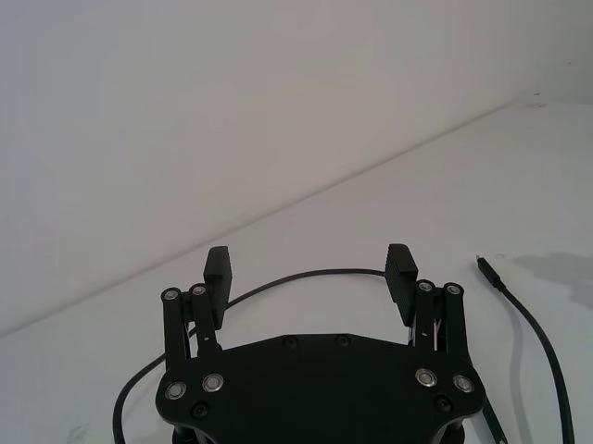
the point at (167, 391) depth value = 98 millimetres
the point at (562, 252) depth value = 325 millimetres
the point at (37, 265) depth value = 380 millimetres
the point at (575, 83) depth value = 764 millimetres
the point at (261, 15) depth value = 407 millimetres
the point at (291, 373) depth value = 101 millimetres
